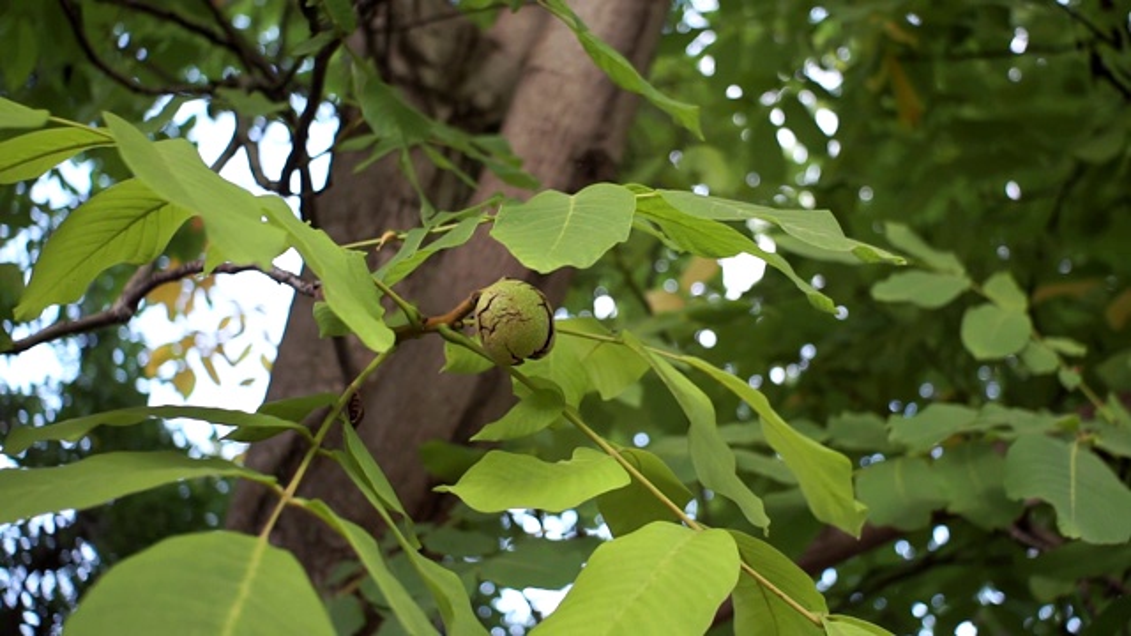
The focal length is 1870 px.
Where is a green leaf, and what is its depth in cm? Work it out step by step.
Position in the image: (783, 219)
Opposite edges: (658, 191), (905, 260)
Span in the image = sqrt((905 - 658)^2 + (260 - 191)^2) = 256 px
True span: about 14.0 cm
Distance = focal length * true span / span in the image = 1870 * 14.0 / 256 = 102.3 cm
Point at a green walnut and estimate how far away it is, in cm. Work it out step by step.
Position in the image: (515, 322)
Opposite edges: (497, 283), (531, 359)
Span in the image = sqrt((531 - 497)^2 + (359 - 283)^2) = 83 px
True span: about 4.5 cm
Distance = focal length * true span / span in the image = 1870 * 4.5 / 83 = 101.4 cm
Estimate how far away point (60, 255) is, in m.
1.04
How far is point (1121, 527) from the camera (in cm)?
137.6
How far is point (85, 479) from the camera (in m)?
0.87
